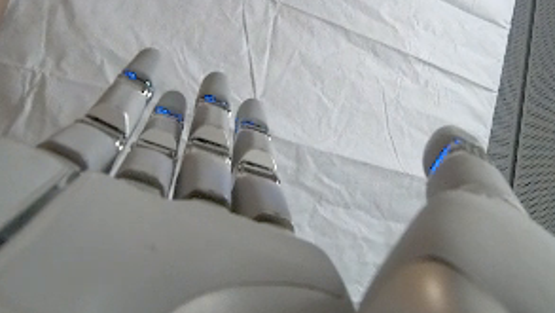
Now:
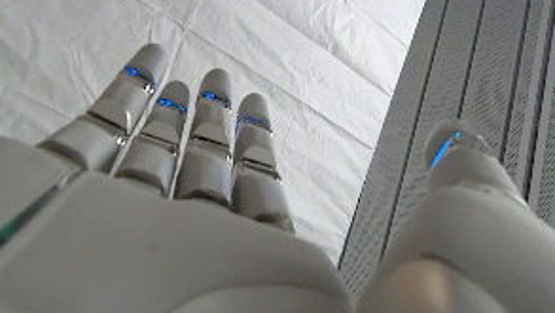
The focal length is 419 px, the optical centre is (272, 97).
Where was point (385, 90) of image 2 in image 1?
[500, 23]
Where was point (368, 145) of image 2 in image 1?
[489, 87]
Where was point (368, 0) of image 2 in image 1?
out of view
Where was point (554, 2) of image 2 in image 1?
out of view
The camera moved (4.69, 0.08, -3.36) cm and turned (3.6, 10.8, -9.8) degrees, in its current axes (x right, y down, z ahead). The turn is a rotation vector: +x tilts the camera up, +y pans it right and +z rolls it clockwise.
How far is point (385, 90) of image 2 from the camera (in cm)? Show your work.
In image 1: (500, 23)
Lens distortion: small, but non-square pixels can throw off triangulation
Depth by eye: about 95.1 cm
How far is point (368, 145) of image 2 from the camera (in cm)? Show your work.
In image 1: (489, 87)
Lens distortion: small
Corrected for the turn = (489, 87) rotated by (-3.6, -10.8, 9.8) degrees = (394, 141)
Shift in x = 394 - 368 = 26 px
Pixels from centre = 394 - 272 = 122 px
Depth = (focal length * move right - pixels from centre * move ahead) / shift = (419 * 4.69 - 122 * (-3.36)) / 26 = (1965.11 - (-409.92)) / 26 = 2375.03 / 26 = 91.3 cm
